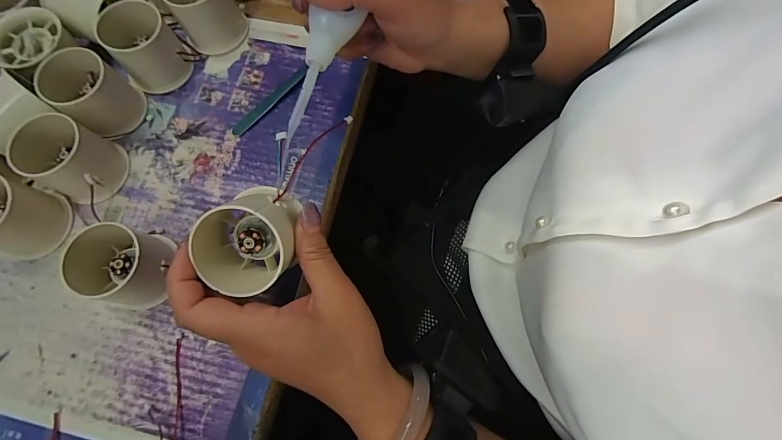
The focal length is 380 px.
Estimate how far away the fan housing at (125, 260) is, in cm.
27.5
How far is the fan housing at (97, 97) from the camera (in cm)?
30.9
